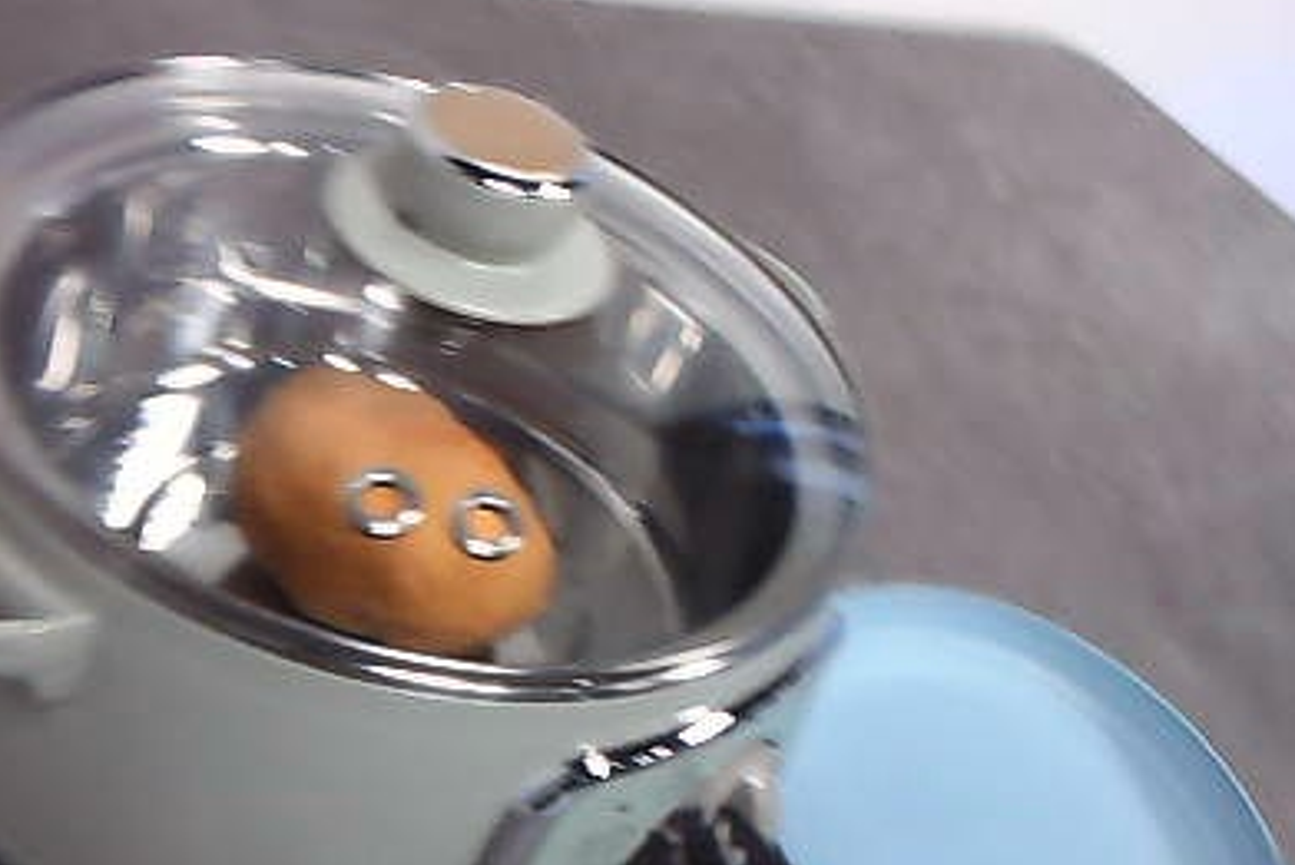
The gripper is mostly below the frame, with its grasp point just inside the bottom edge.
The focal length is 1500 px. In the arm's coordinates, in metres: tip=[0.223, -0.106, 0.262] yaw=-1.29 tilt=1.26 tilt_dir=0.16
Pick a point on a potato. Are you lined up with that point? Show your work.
Potato: at (389, 508)
Where the gripper would land if lowered vertically: below the picture
Error right in the picture ≈ -0.033 m
Error up in the picture ≈ 0.218 m
Picture right, in the arm's axes = (cos(yaw), sin(yaw)) = (cos(-1.29), sin(-1.29)) = (0.277, -0.961)
Picture up, in the arm's axes = (-sin(yaw), cos(yaw)) = (0.961, 0.277)
Move = error right * picture right + error up * picture up = -0.033 * (0.277, -0.961) + 0.218 * (0.961, 0.277) = (0.200, 0.092) m
Goal = tip + move = (0.223, -0.106) + (0.200, 0.092) = (0.423, -0.014) m
Length of the move = sqrt(0.200^2 + 0.092^2) = 0.220 m
Lined up (within 0.02 m)? 0.220 >= 0.02, so no
